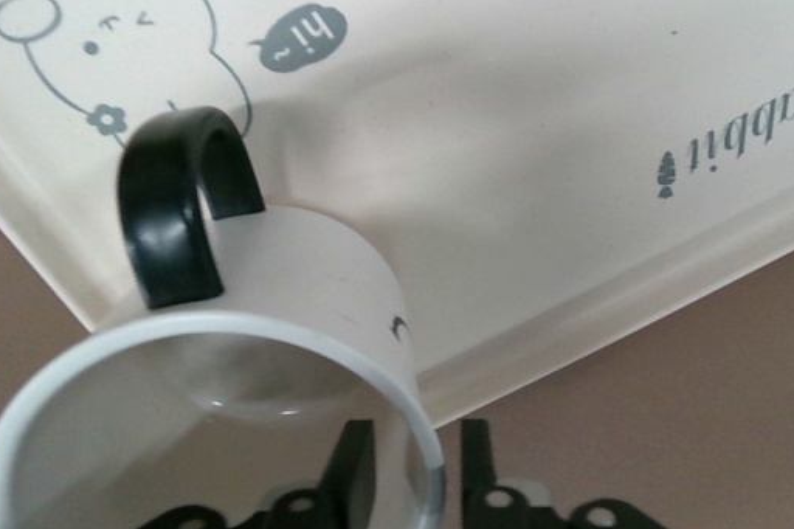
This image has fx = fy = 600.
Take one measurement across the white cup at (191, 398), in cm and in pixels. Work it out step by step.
Physical size ~ 7.8 cm
Edges: (13, 398), (418, 400)
Apparent size = sqrt((418 - 13)**2 + (400 - 398)**2) = 405 px
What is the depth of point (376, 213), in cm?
20.1
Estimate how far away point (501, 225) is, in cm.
21.0
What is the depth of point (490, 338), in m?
0.224
